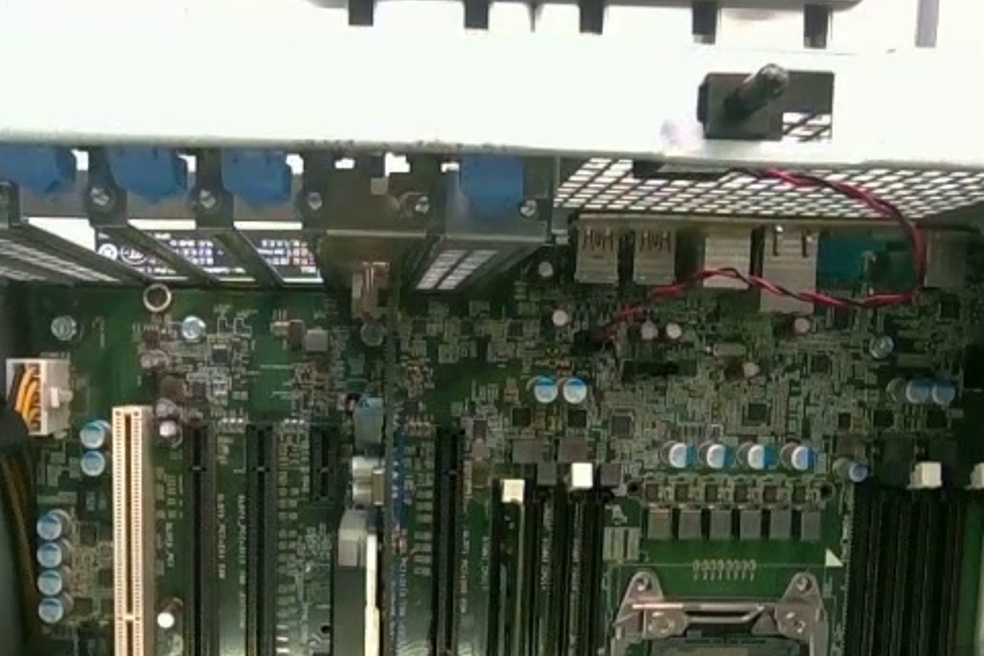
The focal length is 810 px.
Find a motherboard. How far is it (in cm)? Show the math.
Position in the image: (556, 497)
Edges: (40, 528), (853, 535)
Apparent span = √((853 − 40)² + (535 − 528)²) = 813 px
Real span ≈ 27.3 cm
Distance = focal length × real span / apparent span = 810 × 27.3 / 813 = 27.2 cm
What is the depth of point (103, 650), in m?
0.27
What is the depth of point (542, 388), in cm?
25.9
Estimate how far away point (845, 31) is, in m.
0.28
